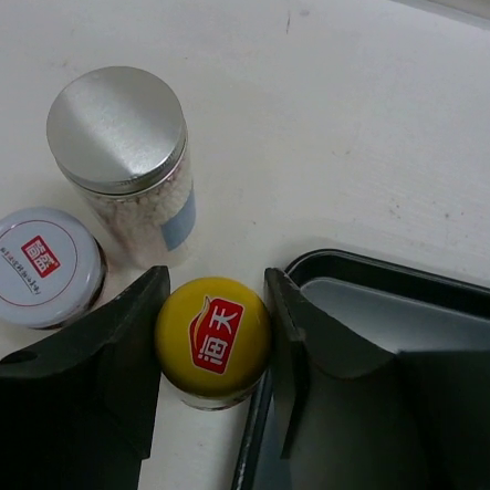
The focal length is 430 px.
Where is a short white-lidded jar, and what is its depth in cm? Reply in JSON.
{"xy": [38, 271], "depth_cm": 21.5}
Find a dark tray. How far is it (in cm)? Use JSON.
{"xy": [407, 310], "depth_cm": 31.1}
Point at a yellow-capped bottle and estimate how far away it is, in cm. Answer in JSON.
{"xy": [212, 329], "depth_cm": 11.3}
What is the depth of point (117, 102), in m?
0.183
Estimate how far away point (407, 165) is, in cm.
35.0
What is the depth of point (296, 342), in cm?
8.3
